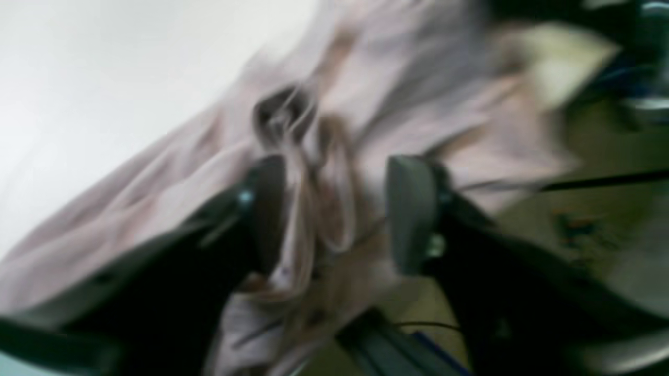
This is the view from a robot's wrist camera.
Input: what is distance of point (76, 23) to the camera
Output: ~14.9 cm
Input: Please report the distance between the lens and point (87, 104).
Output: ~15.0 cm
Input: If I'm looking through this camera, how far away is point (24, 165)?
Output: ~14.2 cm
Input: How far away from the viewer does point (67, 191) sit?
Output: ~14.6 cm
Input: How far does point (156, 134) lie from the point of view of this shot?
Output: ~15.6 cm
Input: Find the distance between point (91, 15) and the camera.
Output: ~15.0 cm
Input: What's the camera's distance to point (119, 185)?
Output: ~14.0 cm
